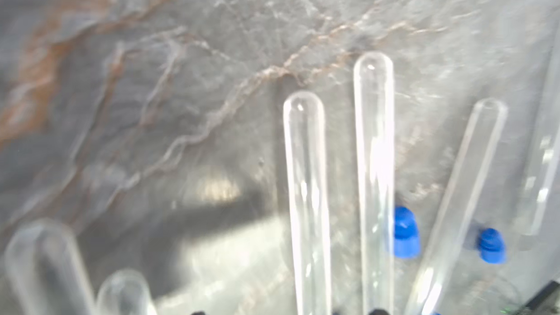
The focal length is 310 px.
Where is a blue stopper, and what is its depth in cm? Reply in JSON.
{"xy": [407, 239], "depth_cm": 14.8}
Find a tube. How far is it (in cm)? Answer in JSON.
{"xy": [304, 109], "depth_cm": 10.9}
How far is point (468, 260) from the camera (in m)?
0.220
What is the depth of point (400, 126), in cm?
13.8
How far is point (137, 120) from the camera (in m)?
0.083
